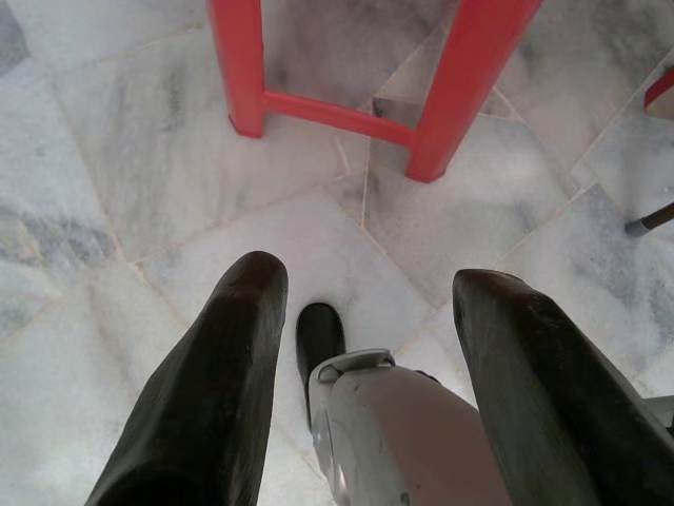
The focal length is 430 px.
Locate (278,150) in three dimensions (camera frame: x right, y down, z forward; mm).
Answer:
(-95, -156, 653)

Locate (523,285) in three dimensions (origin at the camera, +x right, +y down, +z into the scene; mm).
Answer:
(36, 6, 85)

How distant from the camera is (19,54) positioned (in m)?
0.65

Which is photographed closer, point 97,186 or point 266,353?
point 266,353

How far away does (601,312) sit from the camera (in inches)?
26.00

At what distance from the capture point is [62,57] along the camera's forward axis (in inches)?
25.73

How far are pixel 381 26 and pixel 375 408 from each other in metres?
0.65

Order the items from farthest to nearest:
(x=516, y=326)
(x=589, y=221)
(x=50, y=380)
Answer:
(x=589, y=221)
(x=50, y=380)
(x=516, y=326)

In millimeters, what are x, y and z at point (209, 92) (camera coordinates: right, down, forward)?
(-202, -246, 656)

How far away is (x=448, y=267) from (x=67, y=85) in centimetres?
64.1

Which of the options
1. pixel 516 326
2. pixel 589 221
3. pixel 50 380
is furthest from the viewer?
pixel 589 221

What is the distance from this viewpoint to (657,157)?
26.99 inches

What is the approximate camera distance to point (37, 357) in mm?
609

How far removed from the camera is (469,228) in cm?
66.0

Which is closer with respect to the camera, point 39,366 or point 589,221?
point 39,366

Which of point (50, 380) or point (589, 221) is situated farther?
point (589, 221)

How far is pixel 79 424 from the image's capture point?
23.79 inches

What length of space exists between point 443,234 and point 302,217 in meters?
0.22

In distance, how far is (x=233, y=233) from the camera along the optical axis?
638mm

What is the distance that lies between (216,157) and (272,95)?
17.0 centimetres

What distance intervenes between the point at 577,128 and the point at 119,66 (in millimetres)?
725

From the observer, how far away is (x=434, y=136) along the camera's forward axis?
1.686 feet

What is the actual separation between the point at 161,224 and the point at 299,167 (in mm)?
221
